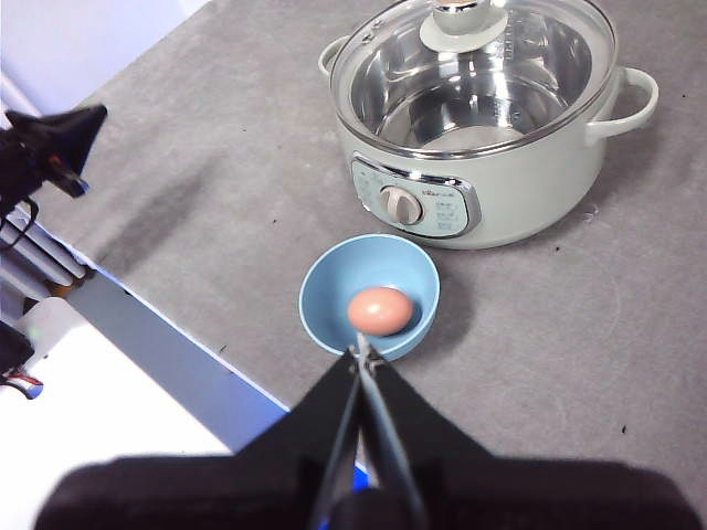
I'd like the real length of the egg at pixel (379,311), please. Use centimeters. 5.8 cm.
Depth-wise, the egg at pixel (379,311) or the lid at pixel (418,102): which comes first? The egg.
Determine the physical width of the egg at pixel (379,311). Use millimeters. 41 mm.
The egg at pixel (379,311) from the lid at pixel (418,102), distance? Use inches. 9.3 in.
